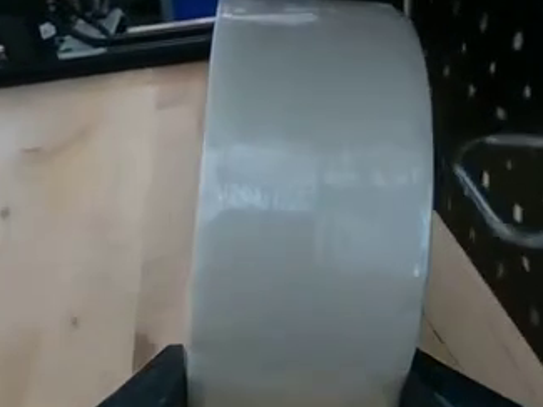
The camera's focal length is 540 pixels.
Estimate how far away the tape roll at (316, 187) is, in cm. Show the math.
Physical span: about 3.5 cm
Edges: (197, 229), (427, 249)
Span in the image = sqrt((427 - 197)^2 + (249 - 229)^2) = 231 px
Distance from the camera = focal length * physical span / span in the image = 540 * 3.5 / 231 = 8.2 cm
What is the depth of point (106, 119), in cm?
48.5
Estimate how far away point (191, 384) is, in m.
0.09
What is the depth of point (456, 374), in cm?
8.9
